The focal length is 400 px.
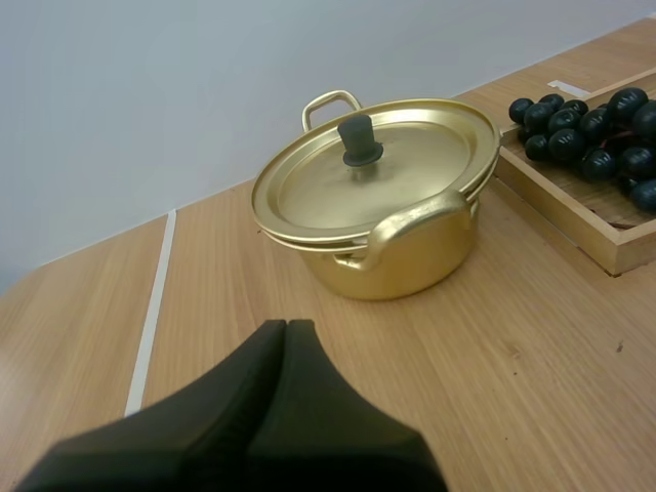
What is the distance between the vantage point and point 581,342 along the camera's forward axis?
8.13 inches

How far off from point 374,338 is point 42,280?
42.4 cm

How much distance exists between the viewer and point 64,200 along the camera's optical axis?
450mm

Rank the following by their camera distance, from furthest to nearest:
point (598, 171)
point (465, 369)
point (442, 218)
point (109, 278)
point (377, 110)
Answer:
1. point (109, 278)
2. point (377, 110)
3. point (598, 171)
4. point (465, 369)
5. point (442, 218)

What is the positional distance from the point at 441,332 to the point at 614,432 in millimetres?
93

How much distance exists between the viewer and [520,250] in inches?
10.51

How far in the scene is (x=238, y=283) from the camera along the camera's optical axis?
1.112 feet

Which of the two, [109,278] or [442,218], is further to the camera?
[109,278]

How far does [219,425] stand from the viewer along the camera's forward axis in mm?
62

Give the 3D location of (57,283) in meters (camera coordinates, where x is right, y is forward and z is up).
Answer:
(-0.311, 0.443, -0.043)

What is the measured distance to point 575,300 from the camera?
22.6 cm

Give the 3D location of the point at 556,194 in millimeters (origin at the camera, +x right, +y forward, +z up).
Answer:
(145, 261, 33)

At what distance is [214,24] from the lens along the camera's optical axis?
1.248 feet

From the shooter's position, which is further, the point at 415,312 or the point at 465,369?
the point at 415,312

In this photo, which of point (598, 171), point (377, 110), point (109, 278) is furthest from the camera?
point (109, 278)

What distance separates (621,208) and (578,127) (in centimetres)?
6.2

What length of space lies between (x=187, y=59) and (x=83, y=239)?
25.6 centimetres

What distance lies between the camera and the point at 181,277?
37.3 cm

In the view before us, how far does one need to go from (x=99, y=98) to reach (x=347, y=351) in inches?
14.03

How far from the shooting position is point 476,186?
0.21 meters

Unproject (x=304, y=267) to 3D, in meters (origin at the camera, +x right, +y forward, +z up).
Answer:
(-0.025, 0.326, -0.018)

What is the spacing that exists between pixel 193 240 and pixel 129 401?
0.594 feet

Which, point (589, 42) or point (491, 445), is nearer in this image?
point (491, 445)
